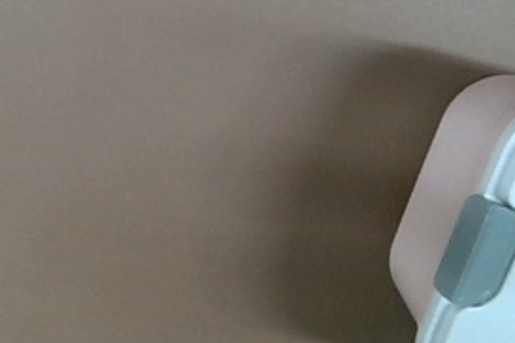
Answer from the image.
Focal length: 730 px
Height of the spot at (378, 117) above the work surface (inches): 0.0
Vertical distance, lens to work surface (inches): 21.1
